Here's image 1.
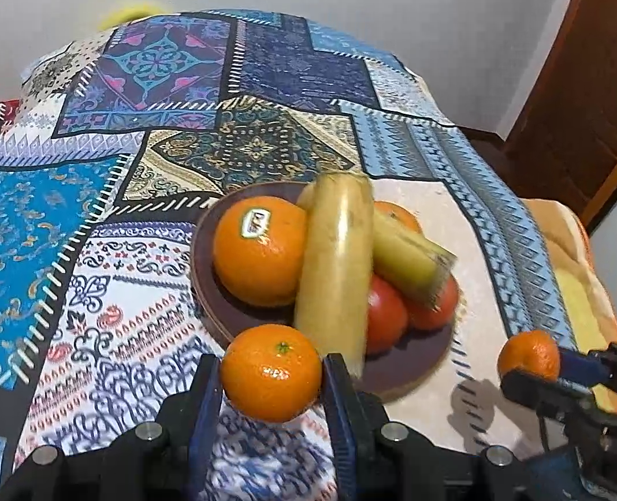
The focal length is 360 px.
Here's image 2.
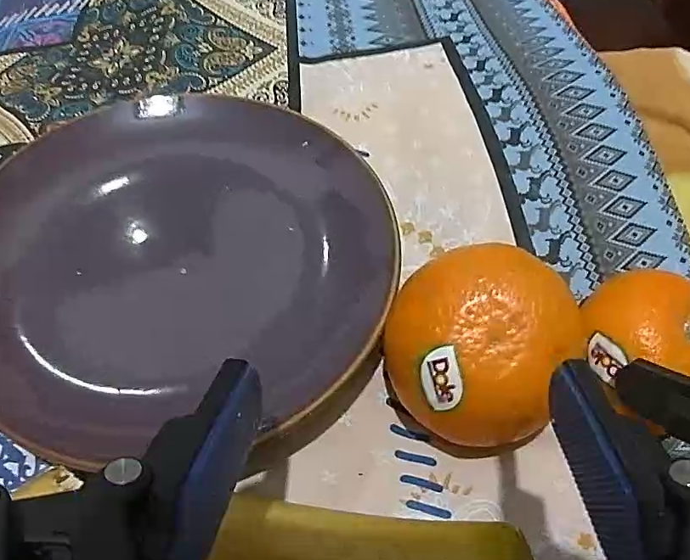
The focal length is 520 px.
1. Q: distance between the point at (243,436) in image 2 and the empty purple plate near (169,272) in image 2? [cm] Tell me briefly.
12 centimetres or so.
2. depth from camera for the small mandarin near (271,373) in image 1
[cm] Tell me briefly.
The depth is 10 centimetres.
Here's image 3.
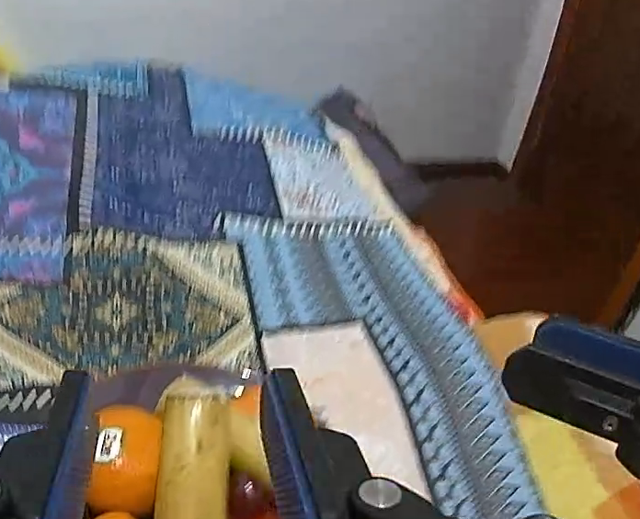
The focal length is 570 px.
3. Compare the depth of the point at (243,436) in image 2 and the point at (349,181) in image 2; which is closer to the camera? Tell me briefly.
It's the point at (243,436) in image 2.
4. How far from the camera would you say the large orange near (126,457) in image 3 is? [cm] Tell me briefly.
About 27 centimetres.
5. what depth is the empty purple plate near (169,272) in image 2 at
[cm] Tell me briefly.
Roughly 20 centimetres from the viewpoint.
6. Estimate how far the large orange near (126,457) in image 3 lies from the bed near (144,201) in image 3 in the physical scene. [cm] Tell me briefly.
Approximately 32 centimetres.
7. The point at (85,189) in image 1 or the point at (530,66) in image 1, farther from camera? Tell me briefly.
I'd go with the point at (530,66) in image 1.
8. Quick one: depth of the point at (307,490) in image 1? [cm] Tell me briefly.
Approximately 14 centimetres.
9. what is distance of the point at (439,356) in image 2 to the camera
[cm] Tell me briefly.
Maybe 15 centimetres.
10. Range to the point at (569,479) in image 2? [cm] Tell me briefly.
The point at (569,479) in image 2 sits about 16 centimetres away.
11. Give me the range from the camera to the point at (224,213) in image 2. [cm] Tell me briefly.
Close to 22 centimetres.
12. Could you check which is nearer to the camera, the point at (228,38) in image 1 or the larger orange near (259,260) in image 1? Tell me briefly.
It looks like the larger orange near (259,260) in image 1 is nearer.
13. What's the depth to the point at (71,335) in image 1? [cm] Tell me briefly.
It's about 17 centimetres away.
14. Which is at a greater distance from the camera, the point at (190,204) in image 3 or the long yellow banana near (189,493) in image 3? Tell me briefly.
The point at (190,204) in image 3 is further away.
